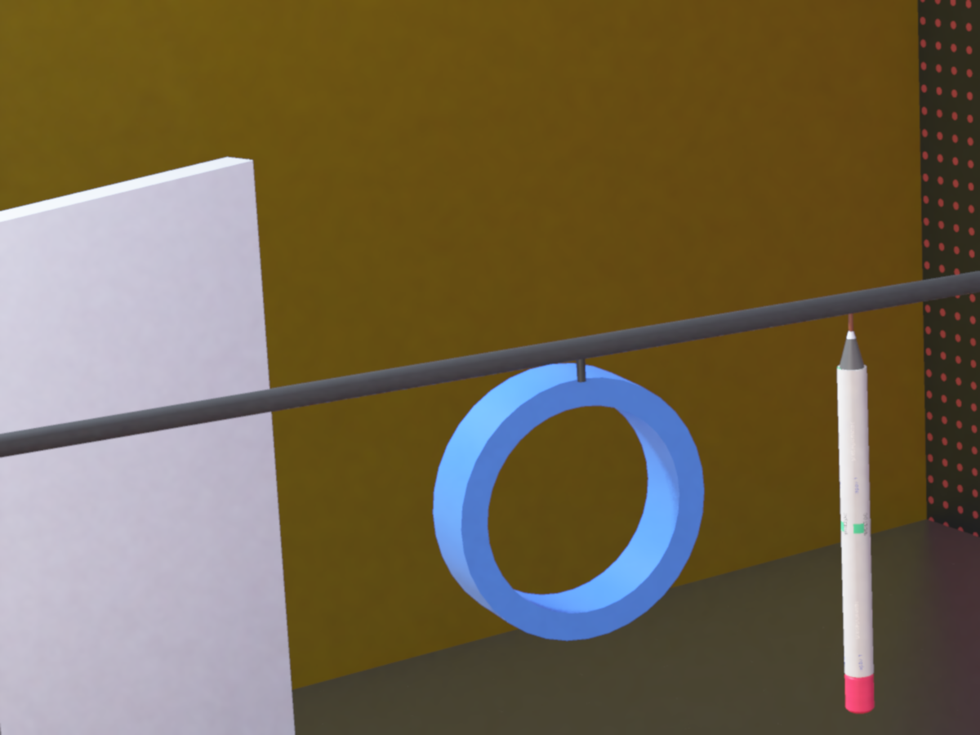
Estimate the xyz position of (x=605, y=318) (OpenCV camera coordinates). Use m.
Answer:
(0.178, -0.075, 4.703)

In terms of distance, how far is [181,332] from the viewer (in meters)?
1.637

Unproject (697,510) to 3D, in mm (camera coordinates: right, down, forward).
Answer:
(75, 51, 1099)

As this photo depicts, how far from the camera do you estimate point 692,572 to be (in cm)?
489.0

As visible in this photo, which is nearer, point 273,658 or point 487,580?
point 487,580

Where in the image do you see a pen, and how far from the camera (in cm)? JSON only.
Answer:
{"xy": [855, 528], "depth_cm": 112.5}

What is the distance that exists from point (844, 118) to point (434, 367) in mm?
3915

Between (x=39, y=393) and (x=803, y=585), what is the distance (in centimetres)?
337.7

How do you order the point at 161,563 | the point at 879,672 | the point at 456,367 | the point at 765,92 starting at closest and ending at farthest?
the point at 456,367 → the point at 161,563 → the point at 879,672 → the point at 765,92

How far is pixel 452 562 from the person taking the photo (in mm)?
1079

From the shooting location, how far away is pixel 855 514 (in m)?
1.124

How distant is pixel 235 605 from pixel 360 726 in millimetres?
2688

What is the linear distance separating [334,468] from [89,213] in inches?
114.75

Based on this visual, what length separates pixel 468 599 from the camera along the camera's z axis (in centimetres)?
465.8

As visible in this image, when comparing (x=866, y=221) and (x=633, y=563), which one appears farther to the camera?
(x=866, y=221)

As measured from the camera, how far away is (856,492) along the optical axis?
1122mm

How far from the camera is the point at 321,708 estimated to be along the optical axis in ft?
14.542

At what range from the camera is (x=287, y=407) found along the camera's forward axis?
1020 mm
